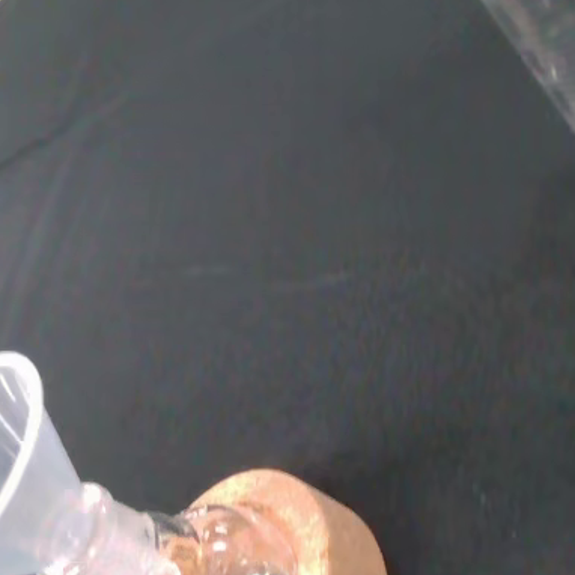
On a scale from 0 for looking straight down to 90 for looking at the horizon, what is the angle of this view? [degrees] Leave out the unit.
54
